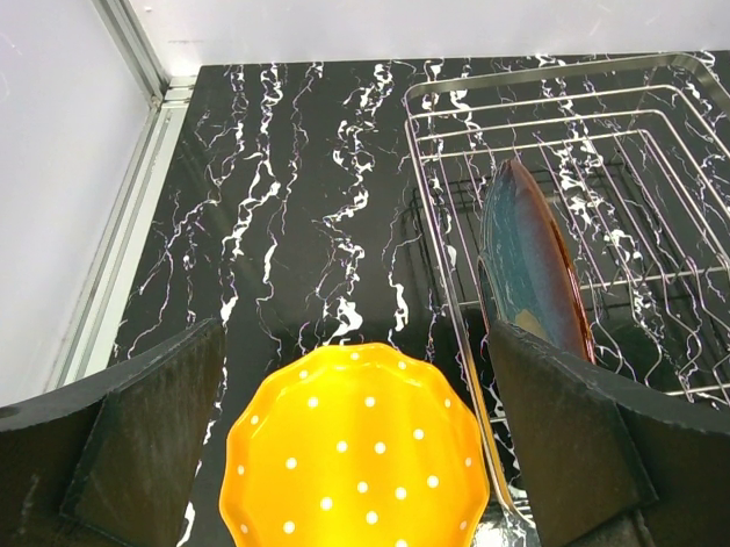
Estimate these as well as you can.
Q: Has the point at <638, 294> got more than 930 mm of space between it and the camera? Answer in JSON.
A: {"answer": false}
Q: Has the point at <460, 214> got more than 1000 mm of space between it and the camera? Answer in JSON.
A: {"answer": false}
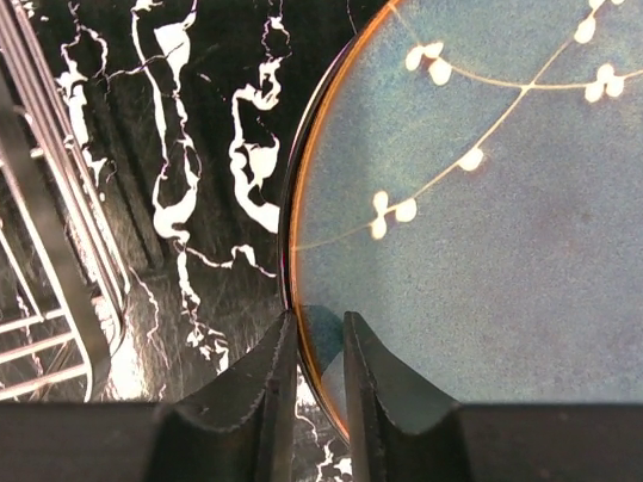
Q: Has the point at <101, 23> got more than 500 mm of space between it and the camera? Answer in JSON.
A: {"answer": false}
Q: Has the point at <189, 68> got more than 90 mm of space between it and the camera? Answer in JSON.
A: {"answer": true}
